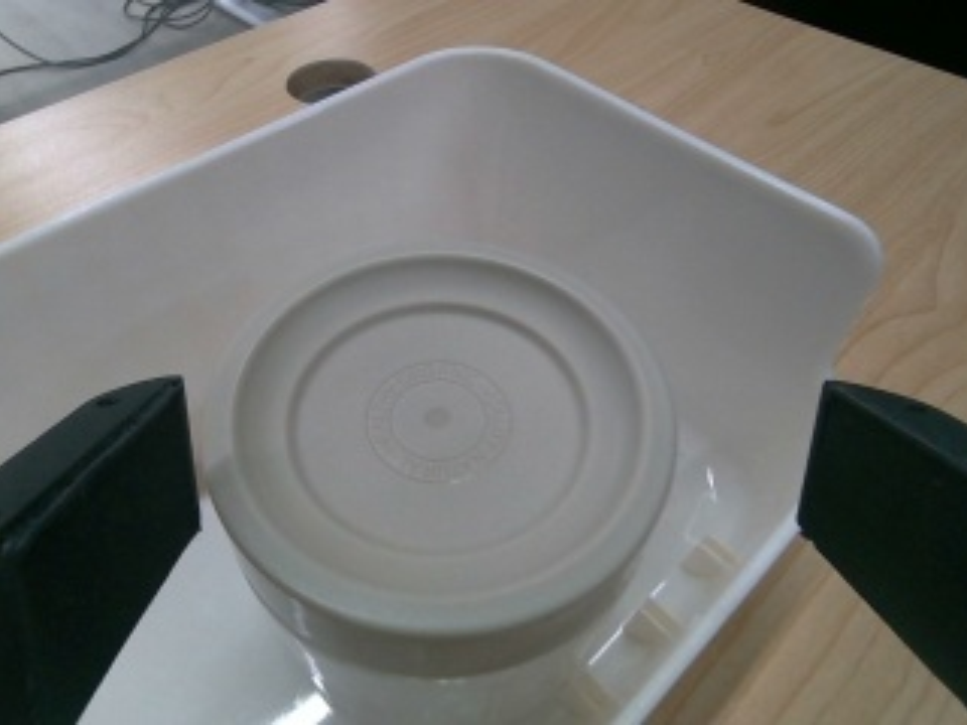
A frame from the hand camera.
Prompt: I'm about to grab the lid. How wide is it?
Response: around 0.074 m

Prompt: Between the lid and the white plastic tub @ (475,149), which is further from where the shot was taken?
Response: the white plastic tub

